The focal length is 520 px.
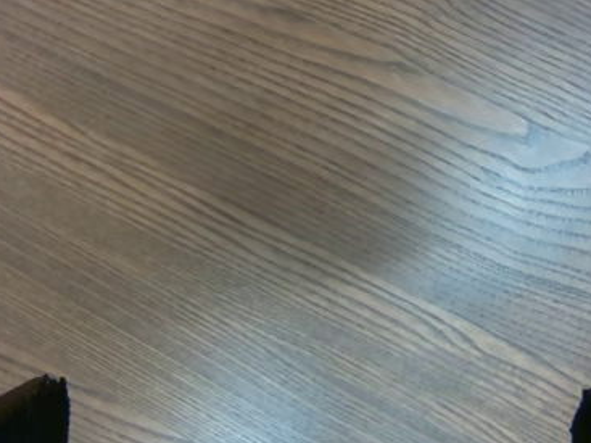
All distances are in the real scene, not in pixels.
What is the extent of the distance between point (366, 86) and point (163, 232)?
15.9 cm

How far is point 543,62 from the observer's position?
0.295 meters

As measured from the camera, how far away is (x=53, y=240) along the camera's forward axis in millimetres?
358

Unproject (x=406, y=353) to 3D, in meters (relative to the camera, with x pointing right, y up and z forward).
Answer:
(0.071, -0.084, 0.329)

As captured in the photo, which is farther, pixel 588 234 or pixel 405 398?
pixel 405 398

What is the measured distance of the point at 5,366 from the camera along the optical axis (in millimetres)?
376

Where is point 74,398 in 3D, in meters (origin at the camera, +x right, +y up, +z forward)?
(-0.154, -0.124, 0.371)

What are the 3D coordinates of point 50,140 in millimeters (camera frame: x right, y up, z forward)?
(-160, 53, 349)

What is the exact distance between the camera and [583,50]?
11.43 inches

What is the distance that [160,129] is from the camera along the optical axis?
33.6 centimetres

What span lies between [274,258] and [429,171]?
11.0cm

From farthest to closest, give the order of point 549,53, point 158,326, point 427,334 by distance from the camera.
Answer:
point 158,326
point 427,334
point 549,53

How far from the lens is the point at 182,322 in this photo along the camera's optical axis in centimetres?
35.1

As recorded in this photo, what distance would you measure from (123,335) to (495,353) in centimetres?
24.4

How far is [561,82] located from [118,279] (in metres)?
0.302

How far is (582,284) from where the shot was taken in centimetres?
30.6

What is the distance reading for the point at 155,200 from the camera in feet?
1.124

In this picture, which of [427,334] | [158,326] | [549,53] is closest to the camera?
[549,53]

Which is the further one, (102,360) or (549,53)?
(102,360)

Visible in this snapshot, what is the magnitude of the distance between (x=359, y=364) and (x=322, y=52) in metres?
0.197

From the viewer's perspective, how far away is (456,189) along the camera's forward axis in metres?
0.311

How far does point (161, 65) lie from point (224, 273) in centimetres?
13.7

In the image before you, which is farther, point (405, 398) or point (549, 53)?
point (405, 398)
